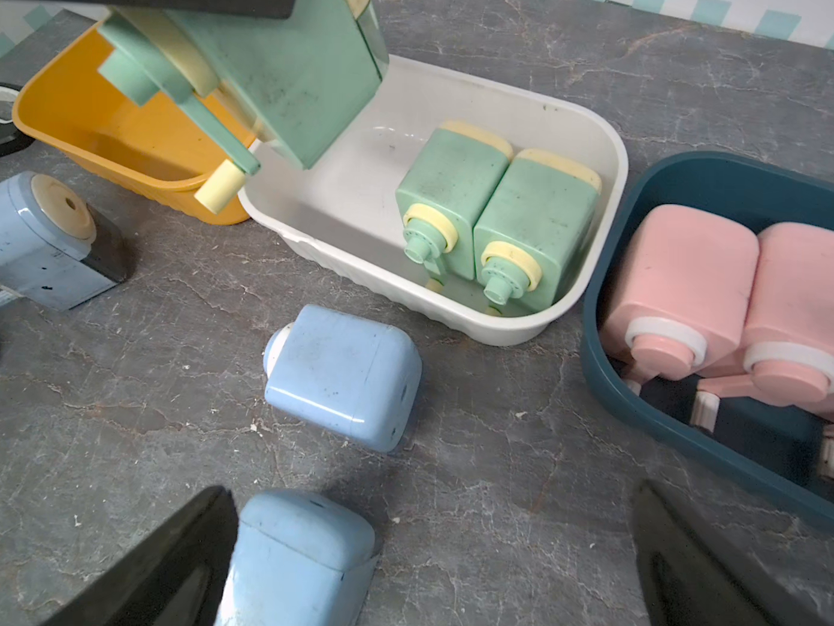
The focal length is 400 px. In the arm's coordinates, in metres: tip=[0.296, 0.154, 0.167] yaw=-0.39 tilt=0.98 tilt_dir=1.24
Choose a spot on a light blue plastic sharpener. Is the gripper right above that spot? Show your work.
Light blue plastic sharpener: at (296, 563)
Where the gripper would land: (457, 527)
Offset right in the image ~ -0.063 m
Offset up in the image ~ -0.013 m
Image right, in the arm's axes = (cos(yaw), sin(yaw)) = (cos(-0.39), sin(-0.39)) = (0.925, -0.380)
Image up, in the arm's axes = (-sin(yaw), cos(yaw)) = (0.380, 0.925)
Move = offset right * image right + offset up * image up = -0.063 * (0.925, -0.380) + (-0.013) * (0.380, 0.925) = (-0.063, 0.012) m
New position = tip + move = (0.296, 0.154) + (-0.063, 0.012) = (0.233, 0.166) m
Length of the move = sqrt((-0.063)**2 + 0.012**2) = 0.064 m
Lined up (within 0.02 m)? 0.064 >= 0.02, so no
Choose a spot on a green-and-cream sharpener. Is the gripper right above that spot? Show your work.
Green-and-cream sharpener: at (296, 63)
Where the gripper would land: (457, 527)
Offset right in the image ~ -0.048 m
Offset up in the image ~ 0.134 m
Image right, in the arm's axes = (cos(yaw), sin(yaw)) = (cos(-0.39), sin(-0.39)) = (0.925, -0.380)
Image up, in the arm's axes = (-sin(yaw), cos(yaw)) = (0.380, 0.925)
Move = offset right * image right + offset up * image up = -0.048 * (0.925, -0.380) + 0.134 * (0.380, 0.925) = (0.007, 0.142) m
New position = tip + move = (0.296, 0.154) + (0.007, 0.142) = (0.303, 0.296) m
Length of the move = sqrt(0.007**2 + 0.142**2) = 0.142 m
Lined up (within 0.02 m)? 0.142 >= 0.02, so no
